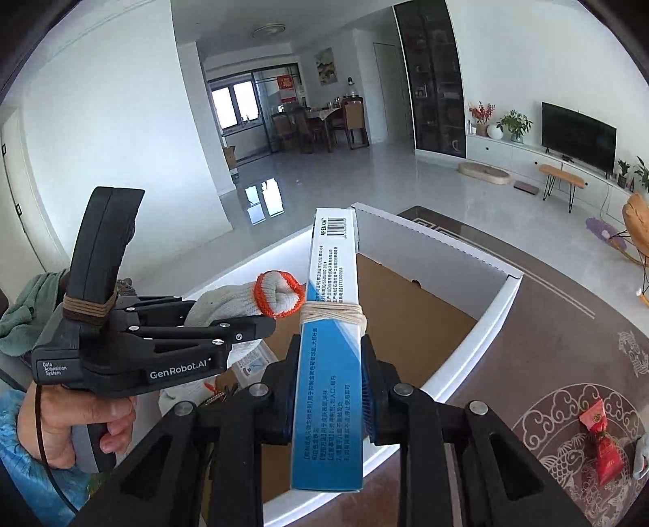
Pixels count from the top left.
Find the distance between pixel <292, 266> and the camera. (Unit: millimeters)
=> 395mm
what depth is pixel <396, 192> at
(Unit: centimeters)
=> 204.3cm
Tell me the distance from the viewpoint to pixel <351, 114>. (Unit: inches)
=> 127.5in
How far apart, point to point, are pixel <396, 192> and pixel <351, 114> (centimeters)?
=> 213.7cm
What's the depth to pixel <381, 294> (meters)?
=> 0.377m
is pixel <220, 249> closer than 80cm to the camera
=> nope
